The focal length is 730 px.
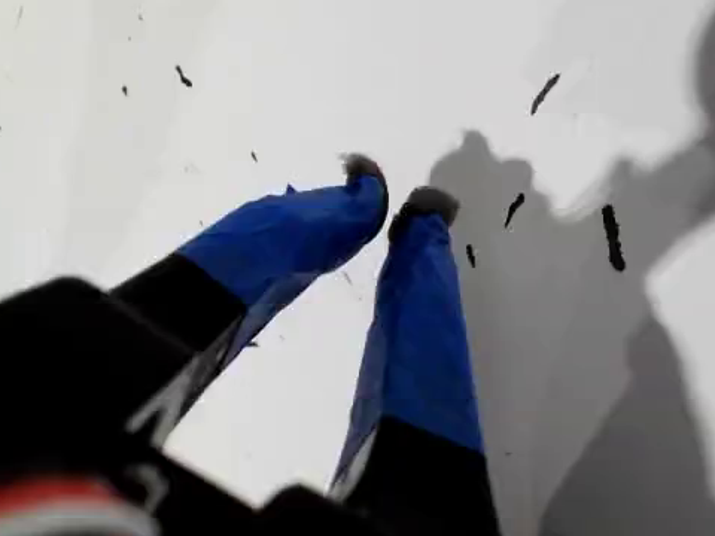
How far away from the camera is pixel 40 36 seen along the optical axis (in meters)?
0.292

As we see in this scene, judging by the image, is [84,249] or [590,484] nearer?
[590,484]

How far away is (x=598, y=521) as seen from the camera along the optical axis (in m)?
0.198

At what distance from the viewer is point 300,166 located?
0.237 metres

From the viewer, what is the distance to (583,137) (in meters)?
0.188

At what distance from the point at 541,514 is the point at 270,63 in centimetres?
16.2

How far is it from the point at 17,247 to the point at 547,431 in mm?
229

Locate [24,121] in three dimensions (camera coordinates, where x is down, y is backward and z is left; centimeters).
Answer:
(-5.9, -30.2, 13.4)

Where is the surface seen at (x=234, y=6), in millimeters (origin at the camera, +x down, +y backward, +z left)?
(-87, -244, 41)

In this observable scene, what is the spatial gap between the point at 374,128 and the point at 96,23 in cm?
12.6

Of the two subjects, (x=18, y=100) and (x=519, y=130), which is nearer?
(x=519, y=130)

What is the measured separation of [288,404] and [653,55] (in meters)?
0.156

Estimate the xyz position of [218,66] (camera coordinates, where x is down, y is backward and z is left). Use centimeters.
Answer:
(-6.9, -25.0, 4.7)

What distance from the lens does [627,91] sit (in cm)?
18.0

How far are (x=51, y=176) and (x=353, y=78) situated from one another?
5.64 inches

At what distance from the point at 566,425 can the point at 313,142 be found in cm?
11.5

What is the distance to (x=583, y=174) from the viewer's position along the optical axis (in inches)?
7.44

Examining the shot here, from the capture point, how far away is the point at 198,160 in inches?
10.19

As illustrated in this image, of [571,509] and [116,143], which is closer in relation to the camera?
[571,509]

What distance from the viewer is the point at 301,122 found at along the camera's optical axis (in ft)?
0.771

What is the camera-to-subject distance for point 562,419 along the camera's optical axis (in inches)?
7.89
